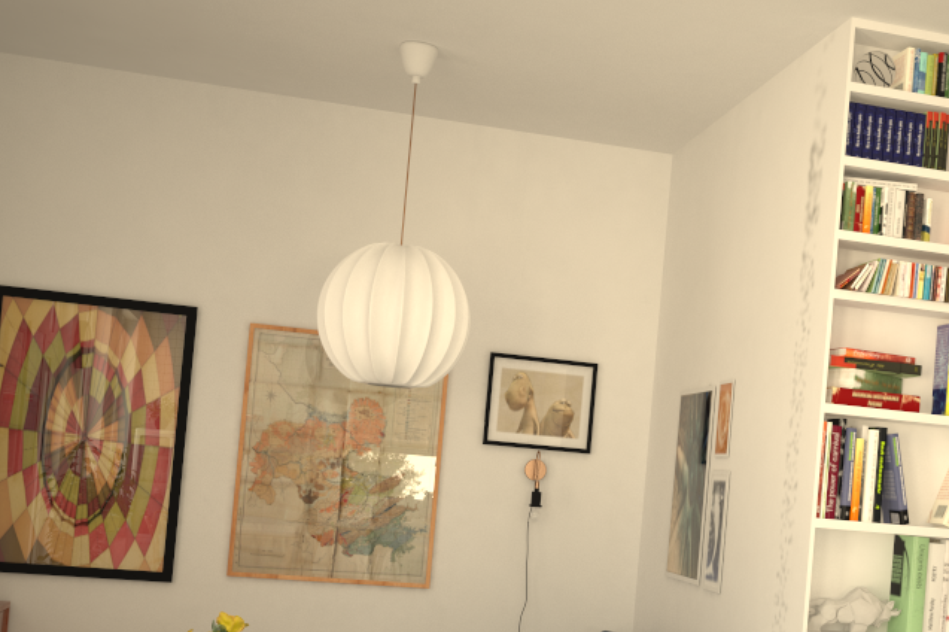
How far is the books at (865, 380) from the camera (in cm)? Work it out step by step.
Opposite edges: (828, 375), (902, 384)
True span ≈ 24.0 cm
Span in the image = sqrt((902 - 828)^2 + (384 - 375)^2) = 75 px
Focal length ≈ 1320 px
Depth = focal length * true span / span in the image = 1320 * 24.0 / 75 = 422.4 cm
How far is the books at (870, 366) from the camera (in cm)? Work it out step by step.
Opposite edges: (829, 360), (921, 371)
True span ≈ 29.7 cm
Span in the image = sqrt((921 - 829)^2 + (371 - 360)^2) = 93 px
Depth = focal length * true span / span in the image = 1320 * 29.7 / 93 = 421.5 cm
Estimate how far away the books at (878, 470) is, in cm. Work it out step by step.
Opposite edges: (882, 427), (877, 522)
True span ≈ 30.3 cm
Span in the image = sqrt((882 - 877)^2 + (522 - 427)^2) = 95 px
Depth = focal length * true span / span in the image = 1320 * 30.3 / 95 = 421.0 cm
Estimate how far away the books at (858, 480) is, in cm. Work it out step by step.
Opposite edges: (864, 427), (857, 521)
True span ≈ 30.4 cm
Span in the image = sqrt((864 - 857)^2 + (521 - 427)^2) = 94 px
Depth = focal length * true span / span in the image = 1320 * 30.4 / 94 = 426.9 cm
